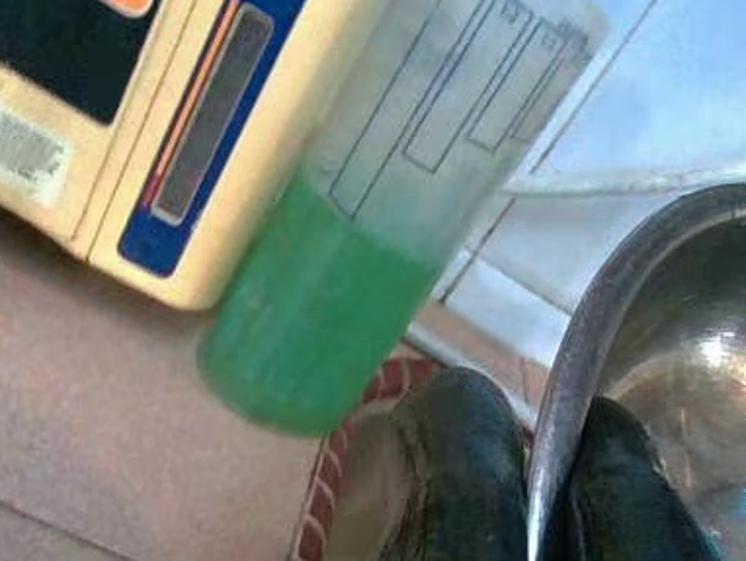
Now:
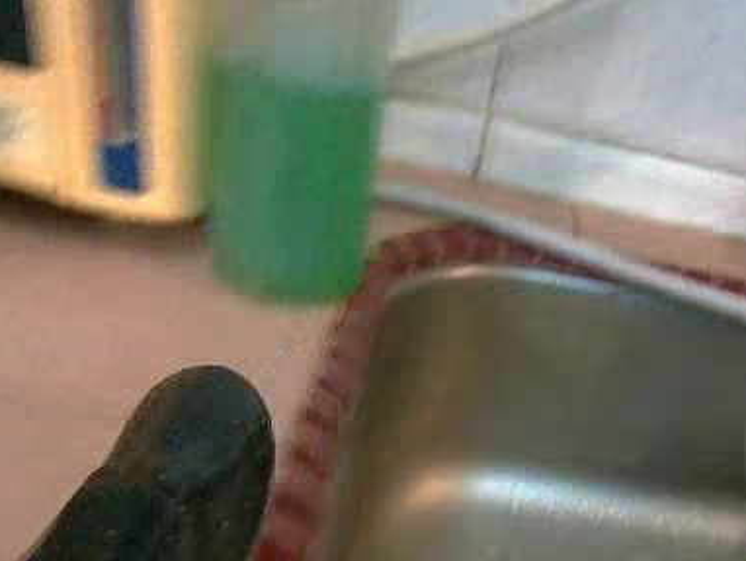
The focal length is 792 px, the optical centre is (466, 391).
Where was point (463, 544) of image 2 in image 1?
out of view
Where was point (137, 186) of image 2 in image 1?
[162, 266]
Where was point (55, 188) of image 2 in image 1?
[72, 235]
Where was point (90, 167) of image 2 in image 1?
[120, 230]
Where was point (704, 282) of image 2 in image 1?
hidden
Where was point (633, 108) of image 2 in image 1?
hidden
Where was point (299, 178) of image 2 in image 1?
[342, 323]
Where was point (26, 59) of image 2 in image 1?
[99, 106]
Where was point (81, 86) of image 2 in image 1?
[148, 154]
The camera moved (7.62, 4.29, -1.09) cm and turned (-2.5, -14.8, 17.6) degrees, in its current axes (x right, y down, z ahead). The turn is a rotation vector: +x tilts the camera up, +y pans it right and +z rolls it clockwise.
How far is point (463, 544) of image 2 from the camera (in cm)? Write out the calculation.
In image 1: out of view, so can't triangulate
Estimated depth ~ 41.7 cm
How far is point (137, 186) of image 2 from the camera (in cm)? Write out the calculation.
In image 1: (162, 266)
Lens distortion: small
Corrected for the turn = (162, 266) rotated by (2.5, 14.8, -17.6) degrees = (349, 302)
Shift in x = 349 - 137 = 212 px
Pixels from centre = 349 - 466 = -117 px
Depth = (focal length * move right - pixels from centre * move ahead) / shift = (792 * 7.62 - (-117) * (-1.09)) / 212 = (6035.04 - 127.53) / 212 = 5907.51 / 212 = 27.9 cm
